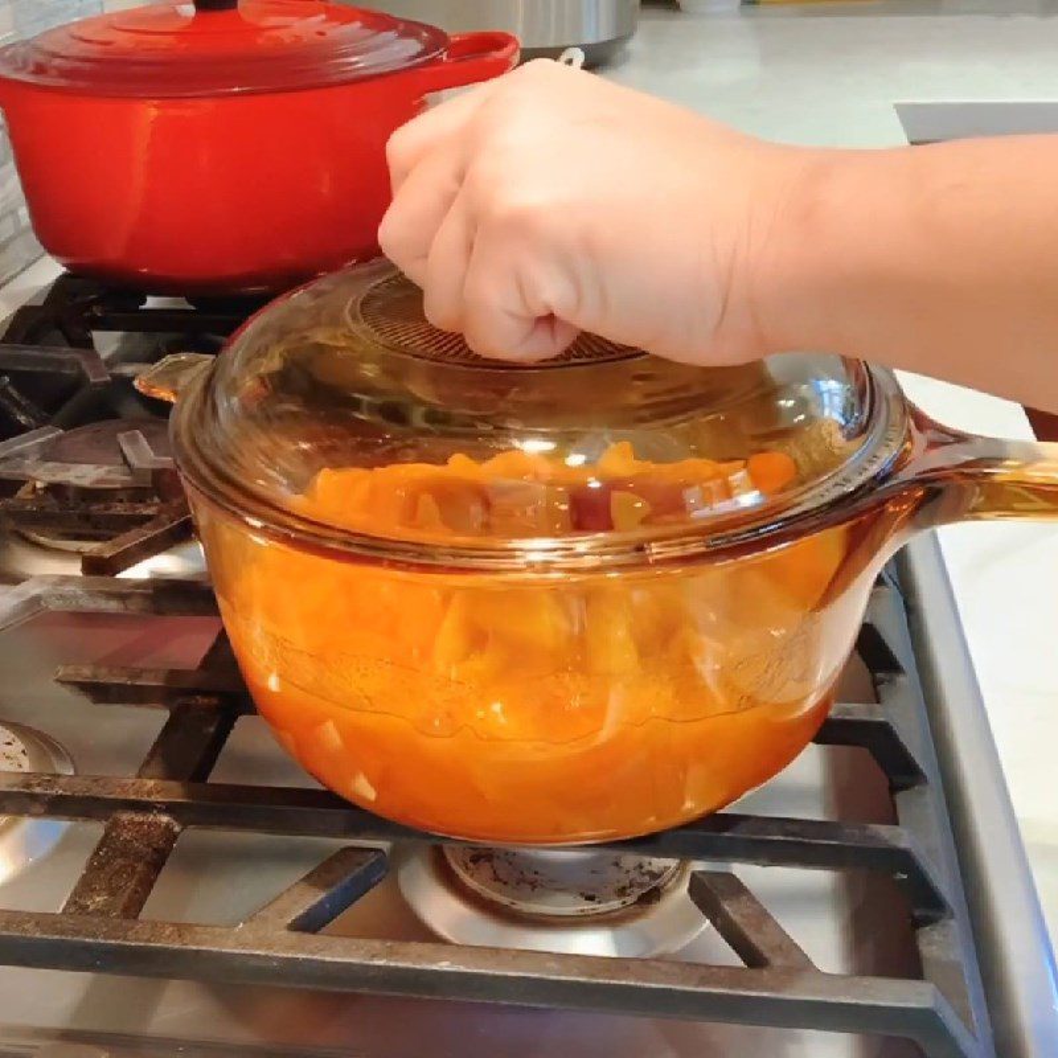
| less depth (the burner ring at (548, 930) vs the spot at pixel (1003, 152)) | the spot at pixel (1003, 152) |
| the glass lid at (513, 435) depth from viewpoint | 57.9 centimeters |
| the glass pot rim at (571, 548) z-depth | 54.5 centimeters |
| the spot at pixel (419, 664) camera range | 56.5 centimeters |
| distance from the spot at pixel (587, 208) to the spot at pixel (1003, 152) | 11.5 centimeters |
